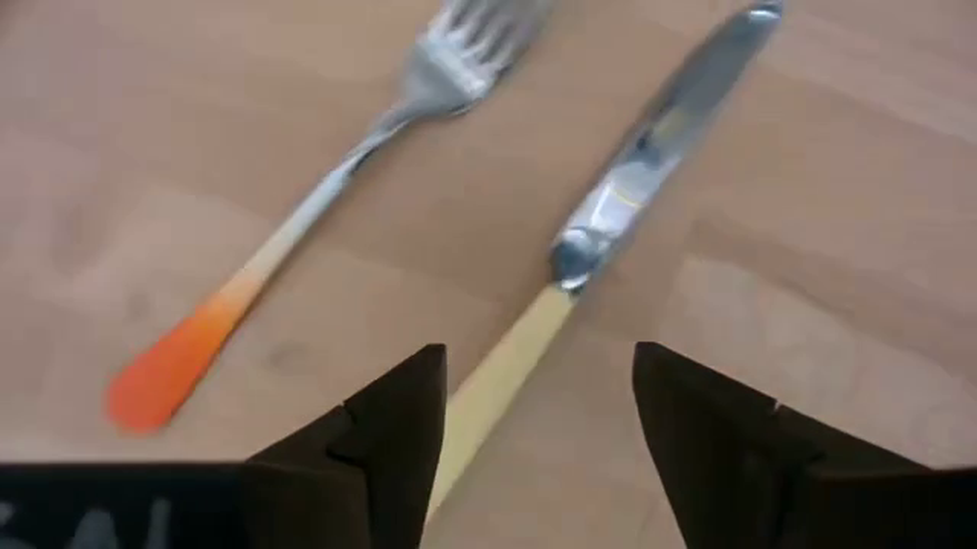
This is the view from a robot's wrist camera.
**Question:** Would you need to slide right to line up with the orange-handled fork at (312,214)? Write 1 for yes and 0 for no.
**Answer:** 0

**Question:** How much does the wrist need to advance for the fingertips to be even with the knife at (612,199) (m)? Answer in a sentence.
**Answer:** Along the tool axis, the knife at (612,199) sits beyond the tool tip by 0.056 meters.

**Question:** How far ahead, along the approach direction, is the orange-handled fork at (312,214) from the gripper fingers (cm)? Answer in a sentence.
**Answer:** Along the gripper's pointing direction, the orange-handled fork at (312,214) lies ahead of the fingertips by 5.4 centimeters.

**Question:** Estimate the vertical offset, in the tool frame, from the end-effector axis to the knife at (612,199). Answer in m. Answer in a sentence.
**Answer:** In the tool frame, the vertical correction needed to align with the knife at (612,199) is 0.025 meters up.

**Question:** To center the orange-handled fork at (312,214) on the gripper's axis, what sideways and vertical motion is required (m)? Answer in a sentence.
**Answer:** The in-plane displacement from the gripper axis to the orange-handled fork at (312,214) amounts to 0.066 meters left and 0.020 meters up.

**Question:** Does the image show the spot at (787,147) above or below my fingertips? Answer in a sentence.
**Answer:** The spot at (787,147) appears above the fingertips in the image.

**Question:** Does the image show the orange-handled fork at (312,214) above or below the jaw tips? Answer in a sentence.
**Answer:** The orange-handled fork at (312,214) appears above the jaw tips in the image.

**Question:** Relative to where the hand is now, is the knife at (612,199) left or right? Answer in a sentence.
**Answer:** To bring the tool in line with the knife at (612,199), nudge it right.

